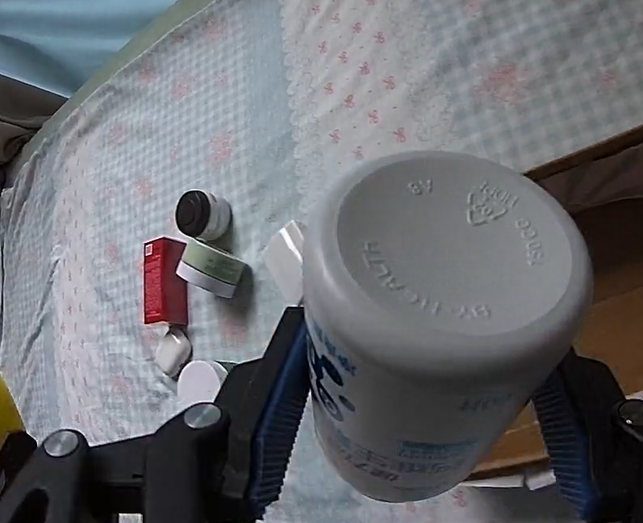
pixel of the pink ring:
Not in this picture.
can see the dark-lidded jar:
Yes.
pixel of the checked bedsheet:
column 495, row 3
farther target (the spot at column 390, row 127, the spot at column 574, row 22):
spot at column 390, row 127
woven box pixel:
Can't see any woven box.
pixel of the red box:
column 162, row 279
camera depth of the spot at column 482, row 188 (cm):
8.7
